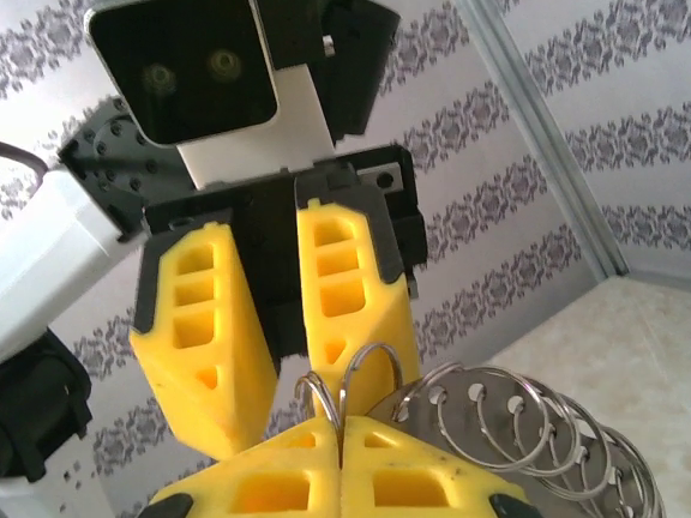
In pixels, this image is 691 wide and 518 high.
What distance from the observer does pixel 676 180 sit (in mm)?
595

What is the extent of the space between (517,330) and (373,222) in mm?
752

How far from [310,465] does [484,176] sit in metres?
0.754

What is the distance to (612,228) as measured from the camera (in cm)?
76.7

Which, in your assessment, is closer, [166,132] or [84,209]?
[166,132]

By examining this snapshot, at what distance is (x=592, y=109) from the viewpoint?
2.153ft

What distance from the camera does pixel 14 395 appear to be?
0.334 metres

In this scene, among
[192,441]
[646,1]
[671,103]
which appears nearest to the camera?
[192,441]

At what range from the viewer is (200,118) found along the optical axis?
0.451ft

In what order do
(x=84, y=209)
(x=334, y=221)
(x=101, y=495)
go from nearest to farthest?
(x=334, y=221) → (x=84, y=209) → (x=101, y=495)

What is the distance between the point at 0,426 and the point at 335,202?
0.325 m

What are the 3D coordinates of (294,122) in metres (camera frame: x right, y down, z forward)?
(-0.017, -0.045, 0.157)

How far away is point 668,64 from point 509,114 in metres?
0.264

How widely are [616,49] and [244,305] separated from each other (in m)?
0.614

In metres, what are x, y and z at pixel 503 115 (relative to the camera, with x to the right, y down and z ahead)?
(0.253, -0.231, 0.761)

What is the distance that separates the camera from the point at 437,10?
72.5 centimetres

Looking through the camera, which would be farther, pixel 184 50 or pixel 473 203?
pixel 473 203

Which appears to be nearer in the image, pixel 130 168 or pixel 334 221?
pixel 334 221

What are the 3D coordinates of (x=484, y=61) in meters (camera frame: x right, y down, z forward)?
(0.218, -0.311, 0.745)

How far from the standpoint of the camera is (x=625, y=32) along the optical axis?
1.773 ft

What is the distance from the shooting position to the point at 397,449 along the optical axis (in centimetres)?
7.6

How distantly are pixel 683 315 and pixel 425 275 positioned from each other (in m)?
0.351

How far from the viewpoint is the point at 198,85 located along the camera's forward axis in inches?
5.14
